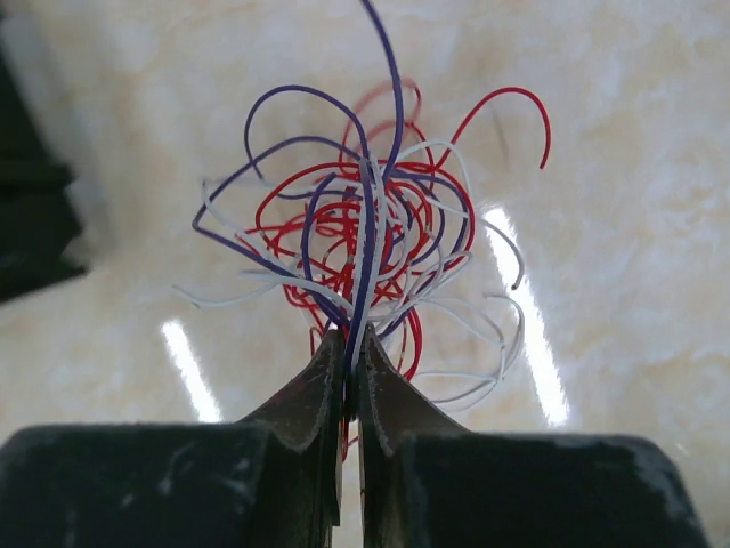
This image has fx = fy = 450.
Please estimate how far the point at (230,59) lies from the point at (623,283). Report lengths in millimeters. Just the number.
236
Where along the depth axis is the point at (546,359), counting from the camera in millimeters? Just the number.
241
Estimate how far from the lens the point at (273,40) is. Report lengths in millimeters. Just the number.
228
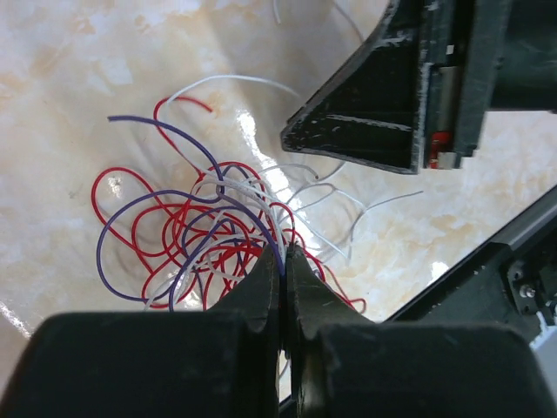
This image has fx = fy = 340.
Please estimate how far the point at (350,108) lies from the point at (22,183). Report lengths in millimeters. Just the number.
175
Where along the depth axis is the point at (22,183), counting from the camera in millimeters? Just the number.
176
Estimate how far from the lens the point at (150,21) is. Report lengths in millimeters. Just the number.
191
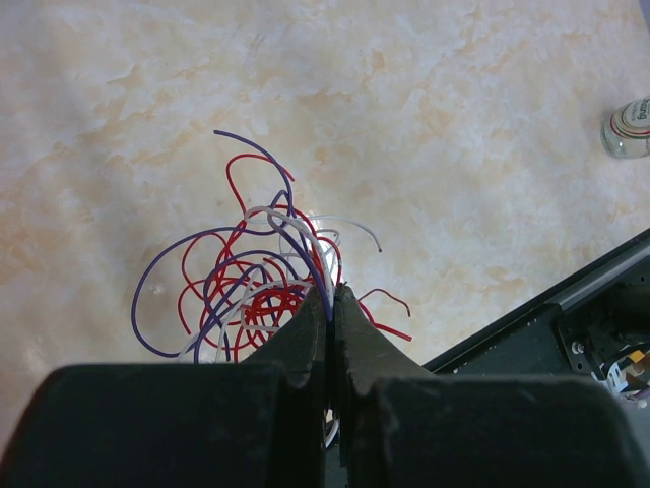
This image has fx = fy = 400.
Please estimate how far the point at (318,324) lies from the point at (25,145). Report lengths in millimeters. Just the number.
274
Where along the depth axis is the point at (20,136), counting from the camera in millimeters? Just the number.
264
Estimate how far from the lens the point at (26,158) is. Report lengths in millimeters. Just the number.
264
